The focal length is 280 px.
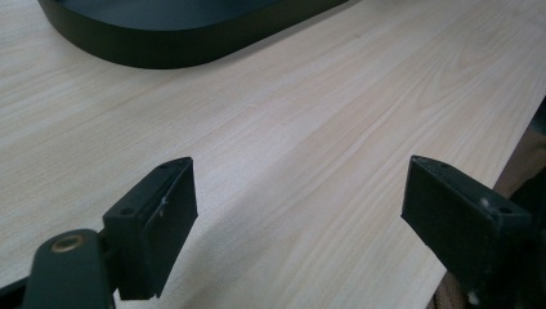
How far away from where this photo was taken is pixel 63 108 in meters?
0.152

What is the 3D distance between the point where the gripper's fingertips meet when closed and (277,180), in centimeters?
4.5

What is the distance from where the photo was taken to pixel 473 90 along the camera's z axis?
234mm

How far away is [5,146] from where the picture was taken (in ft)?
0.449

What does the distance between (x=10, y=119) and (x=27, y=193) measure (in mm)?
45

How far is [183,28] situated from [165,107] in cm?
4.6

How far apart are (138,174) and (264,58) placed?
11.7 cm

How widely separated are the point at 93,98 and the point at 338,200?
0.495 feet

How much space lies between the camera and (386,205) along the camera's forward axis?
163 mm

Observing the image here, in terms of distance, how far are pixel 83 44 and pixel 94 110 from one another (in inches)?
1.75

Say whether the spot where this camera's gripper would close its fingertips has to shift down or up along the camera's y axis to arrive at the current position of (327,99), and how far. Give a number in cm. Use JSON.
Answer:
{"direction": "up", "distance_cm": 4.6}

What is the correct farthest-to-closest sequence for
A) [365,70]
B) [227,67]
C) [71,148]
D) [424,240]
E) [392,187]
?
[365,70]
[227,67]
[392,187]
[71,148]
[424,240]

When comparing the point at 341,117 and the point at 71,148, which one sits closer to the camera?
the point at 71,148

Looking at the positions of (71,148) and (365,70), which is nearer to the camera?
(71,148)

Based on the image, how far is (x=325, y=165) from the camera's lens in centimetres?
16.9

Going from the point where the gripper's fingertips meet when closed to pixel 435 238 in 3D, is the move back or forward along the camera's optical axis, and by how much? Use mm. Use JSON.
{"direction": "back", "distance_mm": 32}

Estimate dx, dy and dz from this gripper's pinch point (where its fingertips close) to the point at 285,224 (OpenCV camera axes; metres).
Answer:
(-0.003, 0.029, 0.033)

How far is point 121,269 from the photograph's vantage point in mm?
65

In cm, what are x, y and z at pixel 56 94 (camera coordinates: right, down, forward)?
(-12.1, -3.4, 15.4)

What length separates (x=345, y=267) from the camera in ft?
0.464

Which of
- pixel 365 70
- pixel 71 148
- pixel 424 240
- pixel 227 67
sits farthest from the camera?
pixel 365 70

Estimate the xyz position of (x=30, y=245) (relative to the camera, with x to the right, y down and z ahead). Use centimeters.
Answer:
(-10.5, 3.9, 12.0)

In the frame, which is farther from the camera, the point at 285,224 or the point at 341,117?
the point at 341,117

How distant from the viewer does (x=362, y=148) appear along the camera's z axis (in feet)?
0.592

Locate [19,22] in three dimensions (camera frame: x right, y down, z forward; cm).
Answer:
(-15.6, -8.1, 17.1)

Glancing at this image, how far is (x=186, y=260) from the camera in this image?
0.129 metres

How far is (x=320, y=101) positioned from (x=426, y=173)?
0.386 ft
